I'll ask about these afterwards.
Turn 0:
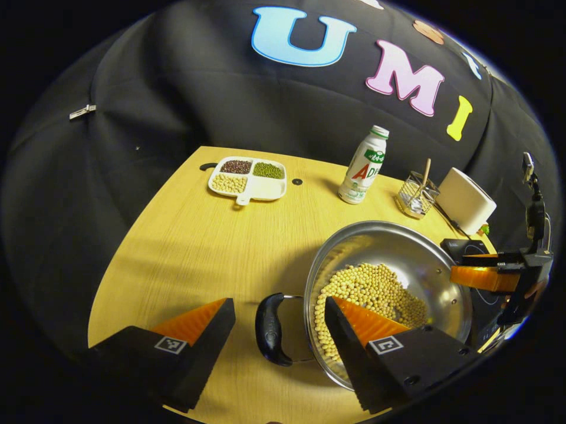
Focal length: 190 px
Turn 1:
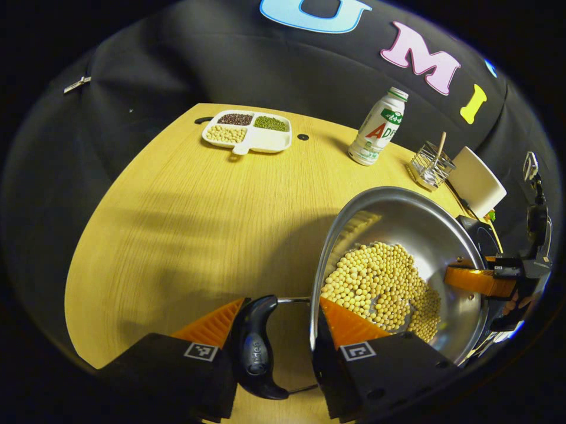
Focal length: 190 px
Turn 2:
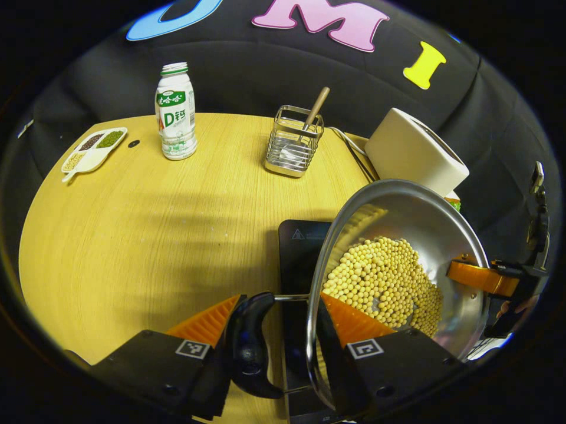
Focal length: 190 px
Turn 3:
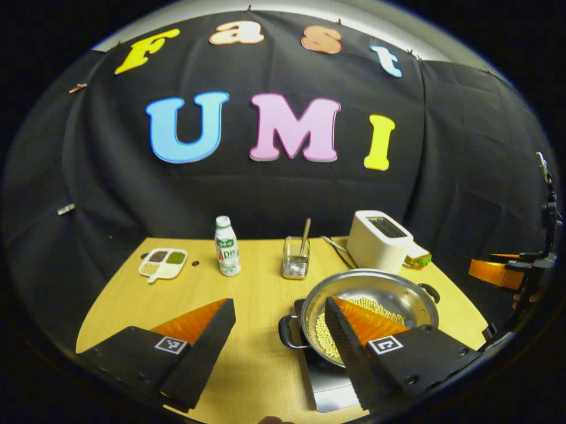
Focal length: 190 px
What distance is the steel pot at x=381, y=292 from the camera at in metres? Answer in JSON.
{"result_m": 0.371}
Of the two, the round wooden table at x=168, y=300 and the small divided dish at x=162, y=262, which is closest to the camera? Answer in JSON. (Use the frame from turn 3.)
{"result": "round wooden table"}
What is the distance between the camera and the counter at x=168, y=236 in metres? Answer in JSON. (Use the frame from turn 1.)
{"result_m": 0.167}
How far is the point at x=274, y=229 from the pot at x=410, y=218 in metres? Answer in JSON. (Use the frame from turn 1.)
{"result_m": 0.172}
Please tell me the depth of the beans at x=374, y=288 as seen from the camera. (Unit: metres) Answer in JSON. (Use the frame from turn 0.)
{"result_m": 0.235}
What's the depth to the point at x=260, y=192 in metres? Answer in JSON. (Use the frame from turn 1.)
{"result_m": 0.238}
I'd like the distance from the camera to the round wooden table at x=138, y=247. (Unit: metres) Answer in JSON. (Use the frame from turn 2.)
{"result_m": 0.188}
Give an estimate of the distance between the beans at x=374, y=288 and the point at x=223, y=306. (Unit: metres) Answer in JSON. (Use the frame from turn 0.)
{"result_m": 0.219}
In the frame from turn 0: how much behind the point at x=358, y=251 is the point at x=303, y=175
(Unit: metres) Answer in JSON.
{"result_m": 0.223}
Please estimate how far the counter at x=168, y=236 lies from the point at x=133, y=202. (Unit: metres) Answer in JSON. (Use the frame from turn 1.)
{"result_m": 0.076}
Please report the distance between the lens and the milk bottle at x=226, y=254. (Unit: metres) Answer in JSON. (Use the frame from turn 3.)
{"result_m": 0.501}
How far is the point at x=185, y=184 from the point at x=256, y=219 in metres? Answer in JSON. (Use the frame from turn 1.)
{"result_m": 0.106}
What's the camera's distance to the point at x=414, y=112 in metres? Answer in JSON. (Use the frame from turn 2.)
{"result_m": 0.499}
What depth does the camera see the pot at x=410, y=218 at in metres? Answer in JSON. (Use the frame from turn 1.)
{"result_m": 0.201}
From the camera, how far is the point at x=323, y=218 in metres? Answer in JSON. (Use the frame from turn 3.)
{"result_m": 0.837}
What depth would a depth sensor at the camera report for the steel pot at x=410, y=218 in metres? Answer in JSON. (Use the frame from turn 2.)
{"result_m": 0.204}
